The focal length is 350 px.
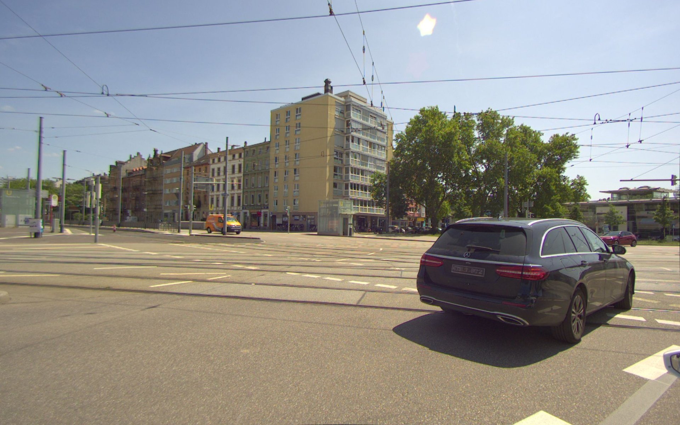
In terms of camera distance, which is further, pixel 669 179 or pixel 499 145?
pixel 499 145

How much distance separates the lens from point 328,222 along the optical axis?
140 feet

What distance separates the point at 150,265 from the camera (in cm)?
960

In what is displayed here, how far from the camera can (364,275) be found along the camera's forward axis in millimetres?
8793

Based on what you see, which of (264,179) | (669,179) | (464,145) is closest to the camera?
(669,179)

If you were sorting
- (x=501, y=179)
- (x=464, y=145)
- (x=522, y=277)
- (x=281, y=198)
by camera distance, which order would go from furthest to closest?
1. (x=281, y=198)
2. (x=464, y=145)
3. (x=501, y=179)
4. (x=522, y=277)

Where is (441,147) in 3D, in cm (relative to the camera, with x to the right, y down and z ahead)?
(1373, -908, 4857)

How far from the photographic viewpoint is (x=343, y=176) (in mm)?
62369

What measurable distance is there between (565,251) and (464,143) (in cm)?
5687

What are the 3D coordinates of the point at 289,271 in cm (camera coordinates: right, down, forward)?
(-140, 142, 910)

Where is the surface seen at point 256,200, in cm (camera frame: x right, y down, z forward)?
(-1756, -281, 7152)

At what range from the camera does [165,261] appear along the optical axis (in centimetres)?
1054

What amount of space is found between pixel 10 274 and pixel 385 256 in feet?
36.1

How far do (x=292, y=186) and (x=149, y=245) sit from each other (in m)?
48.4

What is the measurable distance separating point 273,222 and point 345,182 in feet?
54.7

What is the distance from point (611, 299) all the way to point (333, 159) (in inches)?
2214

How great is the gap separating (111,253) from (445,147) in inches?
1757

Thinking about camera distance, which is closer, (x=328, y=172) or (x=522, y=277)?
(x=522, y=277)

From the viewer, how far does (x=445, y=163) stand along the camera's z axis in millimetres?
51032

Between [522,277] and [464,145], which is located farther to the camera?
[464,145]

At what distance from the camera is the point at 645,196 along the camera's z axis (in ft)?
213

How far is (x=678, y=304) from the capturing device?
20.5 ft

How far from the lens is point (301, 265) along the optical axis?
1039 cm
